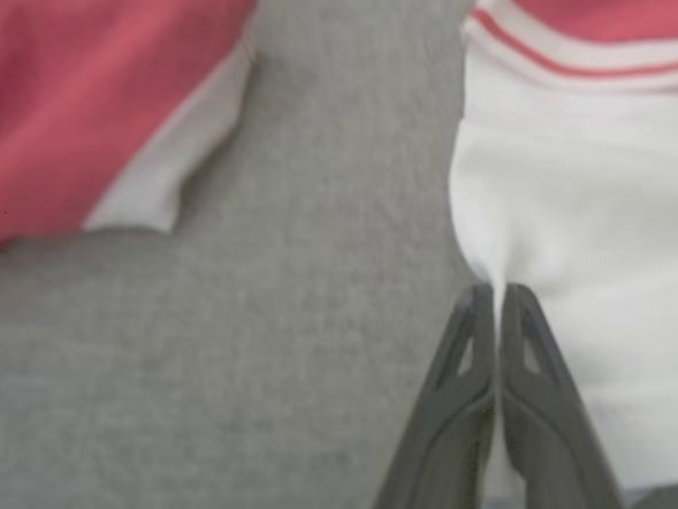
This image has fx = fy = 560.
[request] How far does the camera sit from point (139, 134)? Roughly is fine.
[reply] It's roughly 0.13 m from the lens.
[request] Check whether the distance from the camera to point (174, 286) is below 0.06 m. (Y/N)
[reply] N
[request] From the camera, how far is point (572, 405)? Roughly is fine.
[reply] Its depth is about 0.07 m.
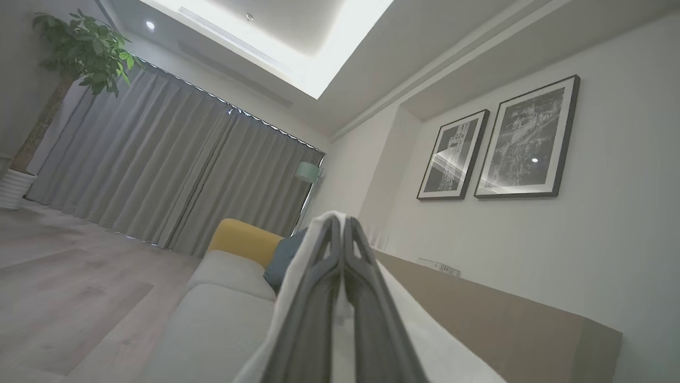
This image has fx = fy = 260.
[request] How far does the camera sit from point (346, 163)? Roughly is fine.
[reply] It's roughly 2.94 m from the lens.
[request] Check whether the distance from the camera to point (62, 39) is below 1 m. (Y/N)
[reply] N
[request] From the camera, how far is point (299, 134)? Roughly is fine.
[reply] Its depth is about 3.91 m.
